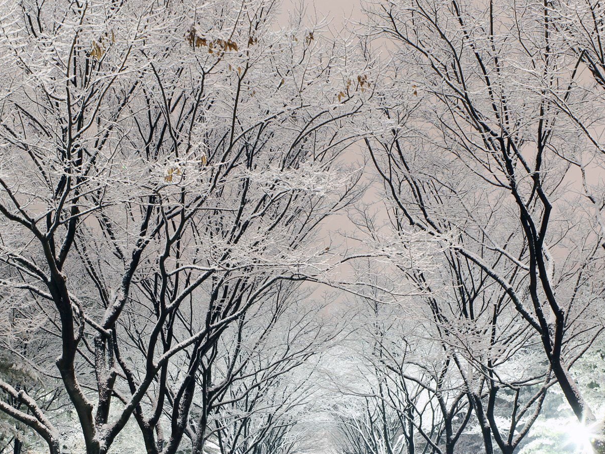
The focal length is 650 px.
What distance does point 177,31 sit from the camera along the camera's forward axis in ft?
33.7

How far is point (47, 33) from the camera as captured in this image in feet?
25.3

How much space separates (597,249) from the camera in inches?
524

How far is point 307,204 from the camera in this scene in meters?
14.6

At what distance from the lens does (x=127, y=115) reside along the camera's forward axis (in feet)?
32.0

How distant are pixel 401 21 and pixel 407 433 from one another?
1977cm

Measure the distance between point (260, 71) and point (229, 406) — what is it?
19171mm

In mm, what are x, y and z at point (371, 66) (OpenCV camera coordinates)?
(1213, -2782, 11477)

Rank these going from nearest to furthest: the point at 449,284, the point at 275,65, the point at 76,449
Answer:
the point at 275,65
the point at 449,284
the point at 76,449

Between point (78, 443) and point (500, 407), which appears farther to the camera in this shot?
point (500, 407)

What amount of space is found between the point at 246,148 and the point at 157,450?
23.0ft

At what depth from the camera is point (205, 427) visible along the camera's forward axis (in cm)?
1856

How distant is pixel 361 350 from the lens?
25.6 m

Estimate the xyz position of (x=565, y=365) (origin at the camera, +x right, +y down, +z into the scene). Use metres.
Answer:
(4.89, 2.58, 11.72)

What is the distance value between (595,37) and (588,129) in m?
1.41

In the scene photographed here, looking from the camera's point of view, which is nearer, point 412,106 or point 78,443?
point 412,106

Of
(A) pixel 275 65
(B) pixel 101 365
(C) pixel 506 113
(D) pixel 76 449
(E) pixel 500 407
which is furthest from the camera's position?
(E) pixel 500 407

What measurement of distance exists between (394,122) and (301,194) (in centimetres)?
289

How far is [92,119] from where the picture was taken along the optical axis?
8.49 metres

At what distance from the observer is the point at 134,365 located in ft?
66.3

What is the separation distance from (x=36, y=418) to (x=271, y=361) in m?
17.1

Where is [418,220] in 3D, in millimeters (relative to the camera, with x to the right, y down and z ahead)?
(2249, -110, 12478)
